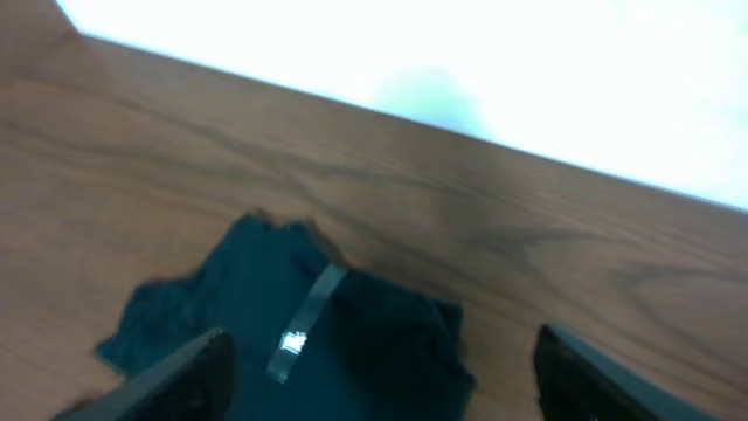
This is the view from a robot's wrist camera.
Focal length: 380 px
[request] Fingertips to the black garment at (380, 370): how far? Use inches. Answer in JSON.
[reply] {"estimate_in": 5.6}
